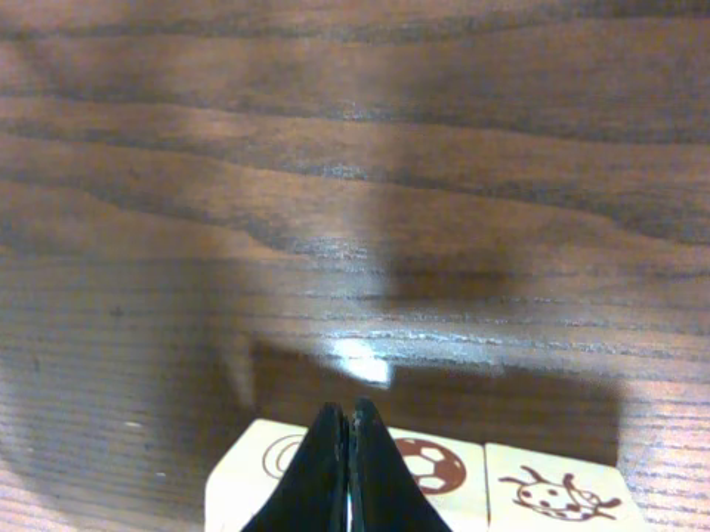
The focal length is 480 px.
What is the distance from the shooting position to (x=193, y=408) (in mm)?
138

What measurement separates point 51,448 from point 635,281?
0.177 m

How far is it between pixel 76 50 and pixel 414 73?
9.3cm

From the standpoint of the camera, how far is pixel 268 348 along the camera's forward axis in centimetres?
12.9

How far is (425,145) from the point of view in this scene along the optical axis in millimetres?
112

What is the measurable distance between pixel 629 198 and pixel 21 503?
0.207m

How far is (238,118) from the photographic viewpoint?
12.1 centimetres

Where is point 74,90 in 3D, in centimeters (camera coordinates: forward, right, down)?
(13.0, -7.8, -4.9)

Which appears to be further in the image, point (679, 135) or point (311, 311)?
point (311, 311)

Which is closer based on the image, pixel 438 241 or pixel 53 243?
pixel 438 241

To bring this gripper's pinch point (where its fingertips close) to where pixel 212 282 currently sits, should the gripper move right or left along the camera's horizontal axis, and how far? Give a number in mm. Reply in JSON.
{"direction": "left", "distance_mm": 36}

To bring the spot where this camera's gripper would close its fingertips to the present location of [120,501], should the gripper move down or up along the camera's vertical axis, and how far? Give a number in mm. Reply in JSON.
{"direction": "down", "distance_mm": 41}

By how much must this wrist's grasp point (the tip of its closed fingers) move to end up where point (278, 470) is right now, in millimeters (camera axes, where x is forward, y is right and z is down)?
(14, -14, 12)

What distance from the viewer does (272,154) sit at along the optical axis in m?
0.120

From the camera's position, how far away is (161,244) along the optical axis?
0.132 metres

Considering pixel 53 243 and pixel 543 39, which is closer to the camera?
pixel 543 39

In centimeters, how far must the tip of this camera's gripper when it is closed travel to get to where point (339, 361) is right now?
3.2

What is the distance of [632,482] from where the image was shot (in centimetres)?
11.4

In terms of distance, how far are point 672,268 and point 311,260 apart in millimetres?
81

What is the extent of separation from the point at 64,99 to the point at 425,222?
0.106m

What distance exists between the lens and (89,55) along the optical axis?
0.417ft

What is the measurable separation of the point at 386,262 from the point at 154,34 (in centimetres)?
8.4

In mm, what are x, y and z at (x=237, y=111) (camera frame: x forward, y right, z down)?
(121, -30, -39)

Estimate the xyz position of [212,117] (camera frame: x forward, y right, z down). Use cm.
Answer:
(12.2, -3.7, -3.8)

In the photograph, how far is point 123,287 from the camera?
13.7cm
